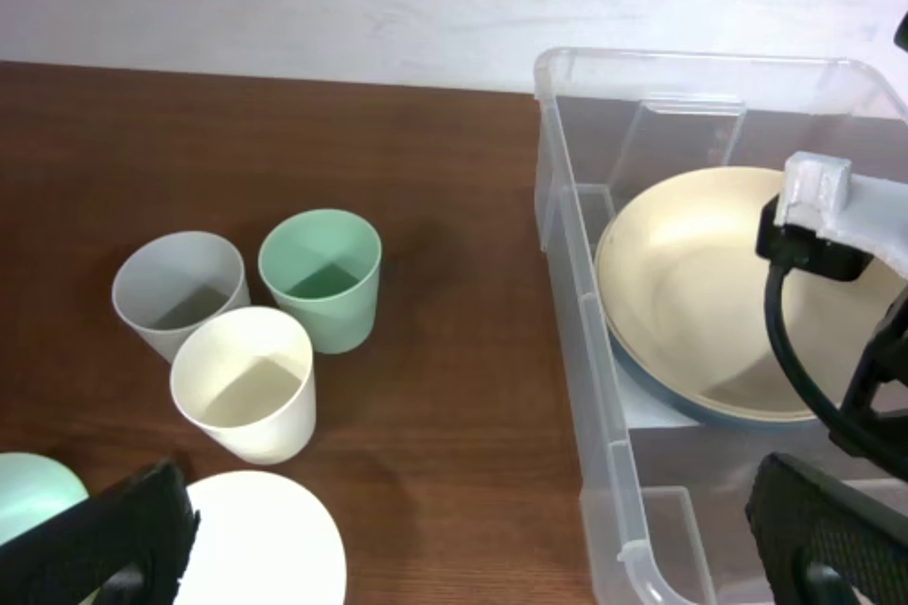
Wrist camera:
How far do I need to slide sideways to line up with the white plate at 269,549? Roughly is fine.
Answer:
left: 0.12 m
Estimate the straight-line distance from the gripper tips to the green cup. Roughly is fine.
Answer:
approx. 0.34 m
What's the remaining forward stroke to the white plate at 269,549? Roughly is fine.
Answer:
approx. 0.16 m
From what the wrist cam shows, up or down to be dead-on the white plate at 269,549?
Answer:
down
